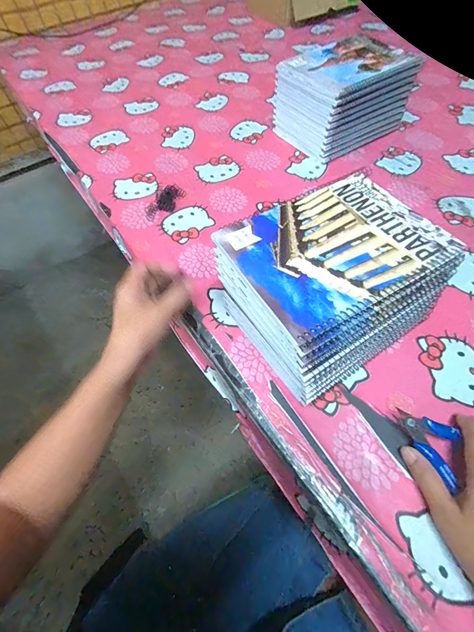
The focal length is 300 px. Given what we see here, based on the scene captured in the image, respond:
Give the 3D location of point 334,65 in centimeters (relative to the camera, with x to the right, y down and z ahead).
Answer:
(16.7, -42.9, 52.0)

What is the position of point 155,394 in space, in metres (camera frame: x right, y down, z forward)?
(-0.324, 0.310, 1.202)

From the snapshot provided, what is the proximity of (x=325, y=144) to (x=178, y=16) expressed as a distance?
0.932 meters

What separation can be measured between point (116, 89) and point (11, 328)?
1328 millimetres

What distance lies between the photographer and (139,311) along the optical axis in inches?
12.42

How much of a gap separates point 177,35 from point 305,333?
1.185 meters

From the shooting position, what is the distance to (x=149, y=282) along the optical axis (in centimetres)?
34.5

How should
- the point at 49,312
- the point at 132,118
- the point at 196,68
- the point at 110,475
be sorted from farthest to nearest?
the point at 49,312, the point at 110,475, the point at 196,68, the point at 132,118

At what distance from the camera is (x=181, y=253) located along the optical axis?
456 mm

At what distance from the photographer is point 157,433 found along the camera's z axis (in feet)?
3.700

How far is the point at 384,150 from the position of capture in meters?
0.577

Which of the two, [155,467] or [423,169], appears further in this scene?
[155,467]

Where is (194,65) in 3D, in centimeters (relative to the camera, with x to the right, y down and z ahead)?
(-11.6, -68.0, 82.2)

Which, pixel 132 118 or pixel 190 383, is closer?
pixel 132 118

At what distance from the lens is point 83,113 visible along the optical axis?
70.2 centimetres

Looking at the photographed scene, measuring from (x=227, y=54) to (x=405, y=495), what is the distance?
3.601ft

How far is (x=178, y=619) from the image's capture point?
340mm

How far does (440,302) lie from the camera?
390 mm

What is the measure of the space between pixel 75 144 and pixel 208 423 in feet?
3.052

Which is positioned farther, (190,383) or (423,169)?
(190,383)

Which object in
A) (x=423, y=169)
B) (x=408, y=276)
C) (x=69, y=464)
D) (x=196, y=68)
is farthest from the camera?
(x=196, y=68)

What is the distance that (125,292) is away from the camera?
32.2 cm

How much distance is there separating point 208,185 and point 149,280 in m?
0.284
